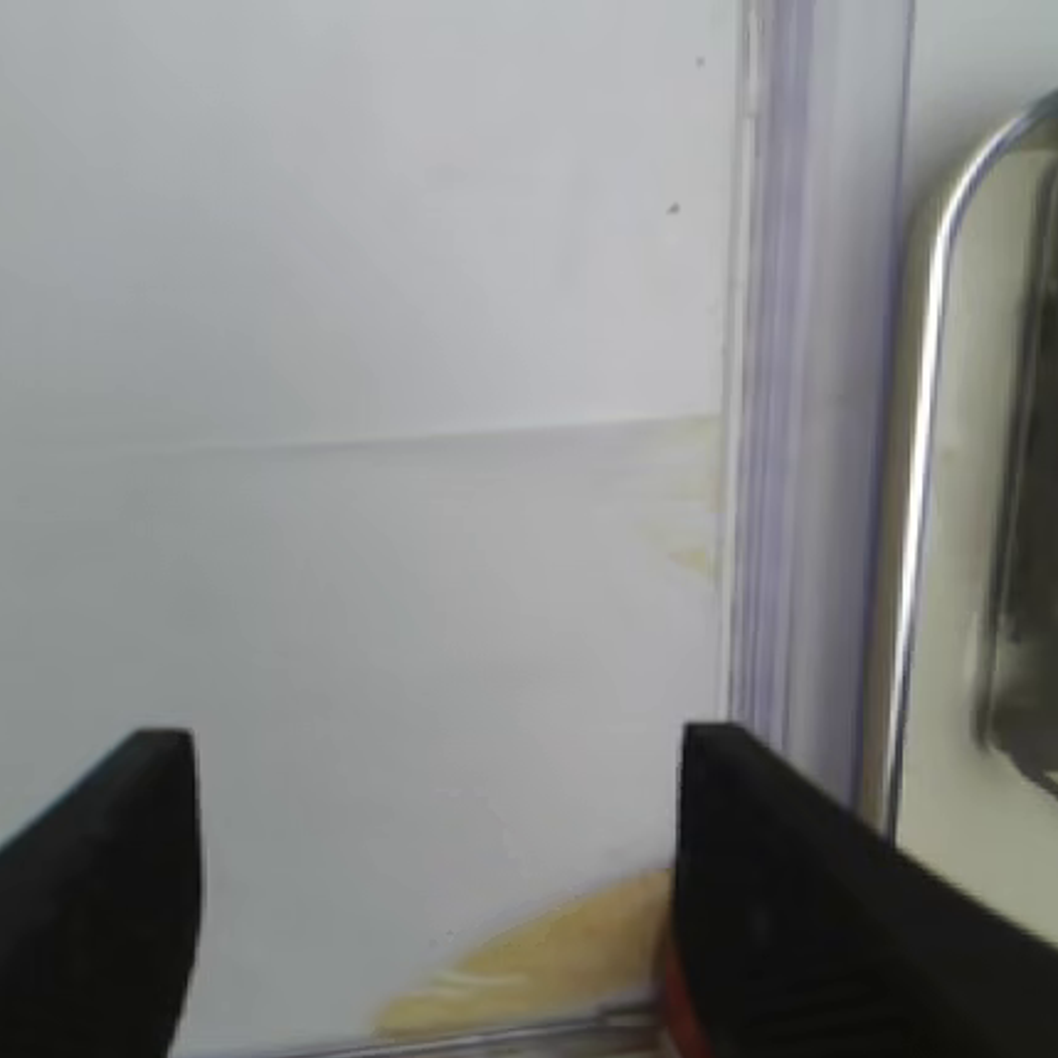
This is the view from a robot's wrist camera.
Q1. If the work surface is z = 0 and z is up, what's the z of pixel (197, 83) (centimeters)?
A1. 0.0 centimetres

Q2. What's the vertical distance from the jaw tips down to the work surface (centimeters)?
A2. 10.6 centimetres

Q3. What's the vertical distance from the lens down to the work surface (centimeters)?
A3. 21.5 centimetres

